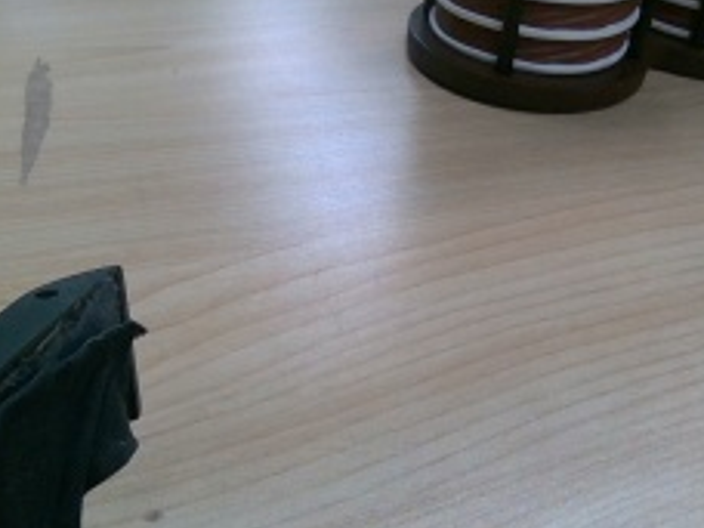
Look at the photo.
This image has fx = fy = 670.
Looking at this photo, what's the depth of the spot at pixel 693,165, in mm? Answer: 245 mm
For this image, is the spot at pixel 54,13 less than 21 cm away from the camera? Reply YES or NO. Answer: NO
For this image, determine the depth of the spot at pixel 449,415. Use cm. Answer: 15.6 cm
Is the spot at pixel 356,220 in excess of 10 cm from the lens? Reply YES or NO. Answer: YES
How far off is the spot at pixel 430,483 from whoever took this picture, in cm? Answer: 14.2 cm
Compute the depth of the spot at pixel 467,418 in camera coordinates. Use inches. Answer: 6.1 in
